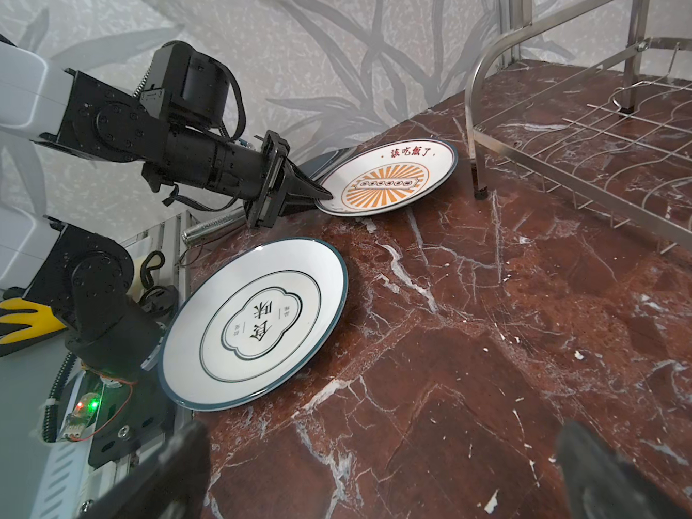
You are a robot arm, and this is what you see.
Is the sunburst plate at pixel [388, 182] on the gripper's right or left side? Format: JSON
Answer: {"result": "right"}
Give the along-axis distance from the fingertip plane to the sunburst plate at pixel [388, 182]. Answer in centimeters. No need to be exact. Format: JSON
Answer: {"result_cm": 41}
